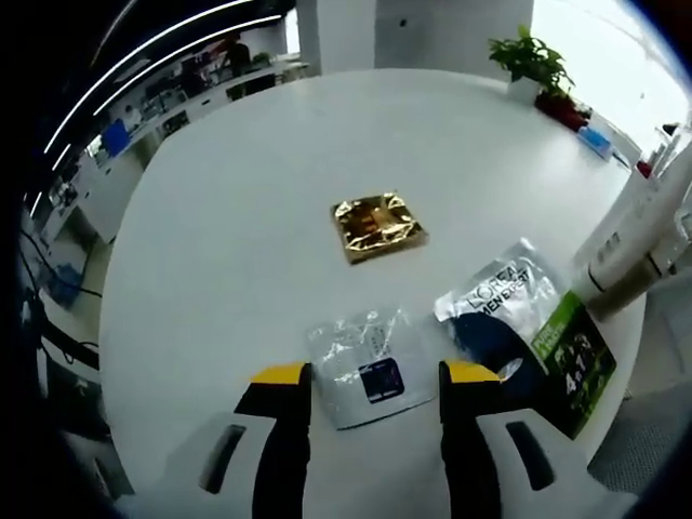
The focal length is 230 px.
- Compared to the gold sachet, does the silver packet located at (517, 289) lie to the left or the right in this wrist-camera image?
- right
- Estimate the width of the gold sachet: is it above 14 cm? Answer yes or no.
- no
